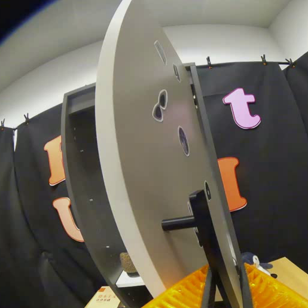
For this image, determine the depth of the black handle at <204, 224>. Report lengths in millimeters. Roughly is fine. Write numbers in words.
=> one hundred fourteen millimetres
Guess how far the white shelf at <131, 281> is from the lens. Report lengths in millimeters. Roughly is fine. Write numbers in words.
=> four hundred nineteen millimetres
what is distance of pixel <110, 248> to the camera
Report lengths in millimeters. Roughly is fine. Write numbers in words.
=> five hundred seventeen millimetres
Ranking pixel <299, 168> and the shoe cabinet at <77, 158> by distance from the camera, which comes out farther?
=> pixel <299, 168>
At what distance from the camera does pixel <245, 157> appear, in millimeters? Roughly is fine. Write numbers in words.
=> nine hundred fifteen millimetres
Of pixel <197, 59> and pixel <247, 220>, which sits deeper in the scene?
=> pixel <197, 59>
What's the distance to pixel <250, 54> from the camera position, in millimeters? Roughly is fine. Write numbers in words.
=> one thousand one hundred thirty-six millimetres
How far are the shoe cabinet at <77, 158> and the white shelf at <131, 281> from each other, in millimeters? Roughly is fine. Write numbers in words.
=> four hundred one millimetres
